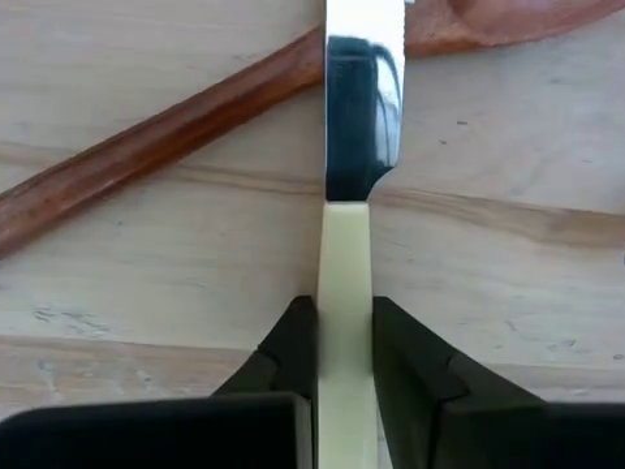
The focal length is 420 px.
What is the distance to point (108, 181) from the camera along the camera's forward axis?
0.09 meters

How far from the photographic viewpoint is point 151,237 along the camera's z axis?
3.90 inches

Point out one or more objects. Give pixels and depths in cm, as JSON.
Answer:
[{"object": "table knife", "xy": [347, 313], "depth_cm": 9.3}, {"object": "brown wooden spoon", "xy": [146, 145], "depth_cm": 8.9}]

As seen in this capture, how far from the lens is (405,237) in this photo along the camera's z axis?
0.335 ft

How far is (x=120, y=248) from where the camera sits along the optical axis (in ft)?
0.33

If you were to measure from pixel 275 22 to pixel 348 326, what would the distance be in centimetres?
6.7

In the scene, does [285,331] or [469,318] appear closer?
[285,331]

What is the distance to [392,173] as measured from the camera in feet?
0.32

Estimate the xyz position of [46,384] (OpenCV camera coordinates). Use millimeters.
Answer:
(-69, 39, 107)

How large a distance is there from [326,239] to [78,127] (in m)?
0.06

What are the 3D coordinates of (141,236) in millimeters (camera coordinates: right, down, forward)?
(-41, 0, 99)

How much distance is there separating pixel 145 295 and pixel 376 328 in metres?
0.06

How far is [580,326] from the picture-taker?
110mm

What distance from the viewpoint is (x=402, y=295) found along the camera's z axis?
105 millimetres

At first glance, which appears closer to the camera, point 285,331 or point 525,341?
point 285,331

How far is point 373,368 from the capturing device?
97 mm

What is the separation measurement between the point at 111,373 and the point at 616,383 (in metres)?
0.14
